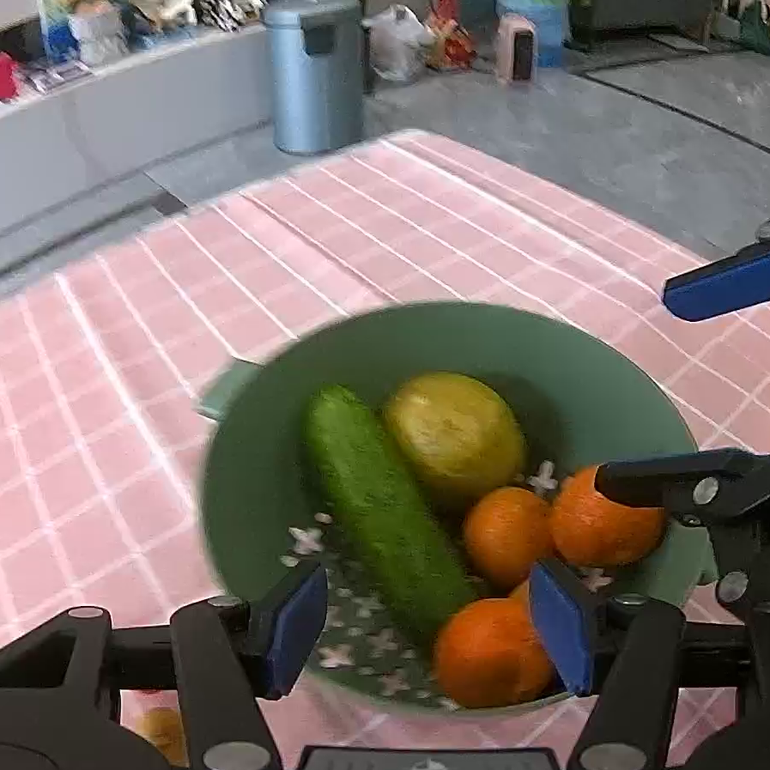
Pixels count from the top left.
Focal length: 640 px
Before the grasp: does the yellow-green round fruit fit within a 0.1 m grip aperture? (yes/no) Yes
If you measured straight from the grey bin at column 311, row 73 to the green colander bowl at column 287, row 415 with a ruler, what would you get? 1.385 m
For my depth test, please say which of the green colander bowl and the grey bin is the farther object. The grey bin
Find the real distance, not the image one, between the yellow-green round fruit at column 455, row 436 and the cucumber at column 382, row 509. 0.047 m
